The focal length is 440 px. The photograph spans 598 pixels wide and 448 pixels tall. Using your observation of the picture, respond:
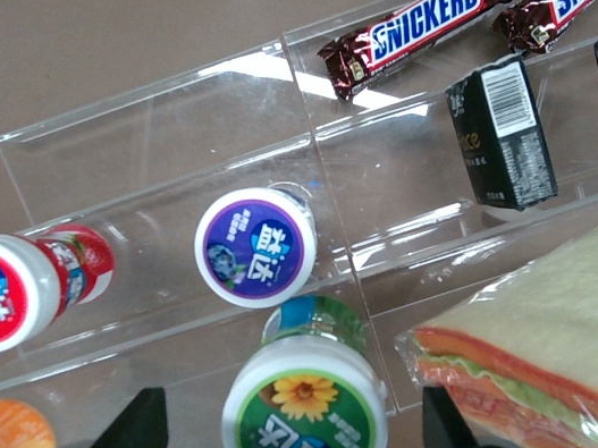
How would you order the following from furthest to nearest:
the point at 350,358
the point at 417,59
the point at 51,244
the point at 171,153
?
the point at 171,153, the point at 417,59, the point at 51,244, the point at 350,358

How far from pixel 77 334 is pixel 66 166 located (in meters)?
0.14

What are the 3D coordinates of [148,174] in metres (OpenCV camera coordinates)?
(-0.124, -0.041, 0.370)

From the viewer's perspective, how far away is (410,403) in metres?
0.36

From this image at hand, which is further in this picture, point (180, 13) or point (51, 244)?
point (180, 13)

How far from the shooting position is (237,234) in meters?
0.20

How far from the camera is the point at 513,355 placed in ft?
0.49

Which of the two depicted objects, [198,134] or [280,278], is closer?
[280,278]

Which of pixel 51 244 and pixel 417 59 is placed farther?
pixel 417 59

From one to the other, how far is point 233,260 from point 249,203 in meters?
0.03

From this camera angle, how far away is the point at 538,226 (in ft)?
0.78

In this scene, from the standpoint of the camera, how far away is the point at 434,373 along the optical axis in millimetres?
196

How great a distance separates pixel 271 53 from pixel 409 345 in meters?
0.25

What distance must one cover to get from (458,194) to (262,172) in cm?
16.2

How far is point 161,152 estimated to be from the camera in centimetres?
36.7

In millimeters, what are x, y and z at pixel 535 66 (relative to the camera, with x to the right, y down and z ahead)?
(187, -125, 338)

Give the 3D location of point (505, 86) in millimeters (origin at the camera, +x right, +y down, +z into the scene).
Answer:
(101, -67, 209)

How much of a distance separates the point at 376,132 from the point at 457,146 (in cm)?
6.7

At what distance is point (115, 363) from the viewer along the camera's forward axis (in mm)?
319

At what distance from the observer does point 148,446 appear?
0.412ft

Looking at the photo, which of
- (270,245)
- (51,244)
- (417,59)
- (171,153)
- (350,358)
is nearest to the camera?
(350,358)

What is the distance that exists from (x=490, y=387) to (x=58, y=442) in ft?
0.73

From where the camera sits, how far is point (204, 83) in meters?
0.36
